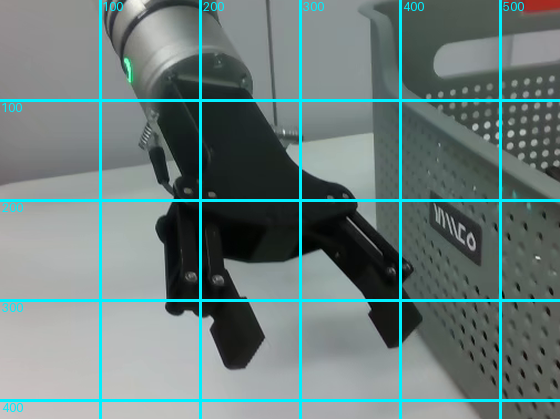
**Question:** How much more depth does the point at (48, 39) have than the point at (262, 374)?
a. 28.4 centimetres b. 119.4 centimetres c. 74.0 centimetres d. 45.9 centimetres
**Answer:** a

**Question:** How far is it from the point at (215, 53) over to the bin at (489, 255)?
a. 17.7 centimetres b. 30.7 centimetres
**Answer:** a

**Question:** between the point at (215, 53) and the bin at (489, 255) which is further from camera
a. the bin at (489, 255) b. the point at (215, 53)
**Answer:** b

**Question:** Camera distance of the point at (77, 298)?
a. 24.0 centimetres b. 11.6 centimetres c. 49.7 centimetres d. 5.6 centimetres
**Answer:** c

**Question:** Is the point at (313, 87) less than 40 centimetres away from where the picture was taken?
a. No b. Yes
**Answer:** a

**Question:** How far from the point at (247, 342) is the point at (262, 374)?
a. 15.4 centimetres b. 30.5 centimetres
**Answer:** a

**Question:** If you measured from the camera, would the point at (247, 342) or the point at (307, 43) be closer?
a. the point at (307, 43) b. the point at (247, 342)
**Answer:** b

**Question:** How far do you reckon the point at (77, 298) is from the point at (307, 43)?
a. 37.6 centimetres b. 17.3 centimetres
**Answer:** a

